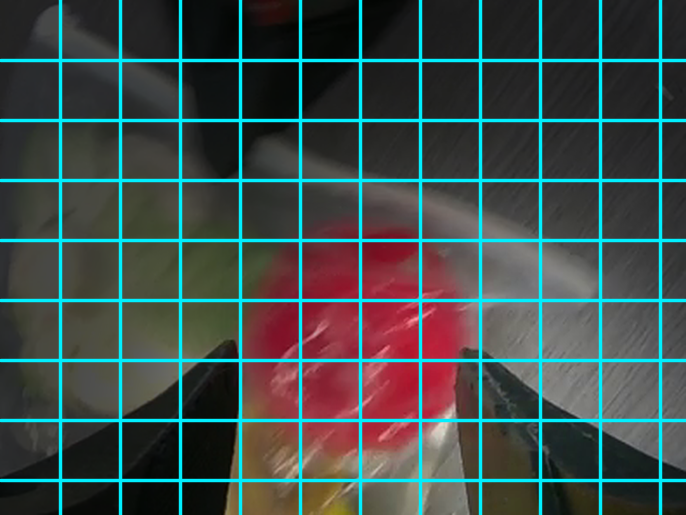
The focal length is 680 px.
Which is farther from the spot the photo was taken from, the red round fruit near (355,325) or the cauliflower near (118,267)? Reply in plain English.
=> The cauliflower is the more distant one.
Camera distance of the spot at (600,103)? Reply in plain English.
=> 10.9 in from the camera.
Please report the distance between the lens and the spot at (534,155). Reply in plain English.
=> 11.2 in from the camera.
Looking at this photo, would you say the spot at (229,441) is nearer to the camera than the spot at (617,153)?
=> yes
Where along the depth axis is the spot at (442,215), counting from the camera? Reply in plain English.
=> I'd estimate 11.6 in.
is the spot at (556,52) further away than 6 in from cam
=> yes
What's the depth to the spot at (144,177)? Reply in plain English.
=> Estimated at 10.3 in.
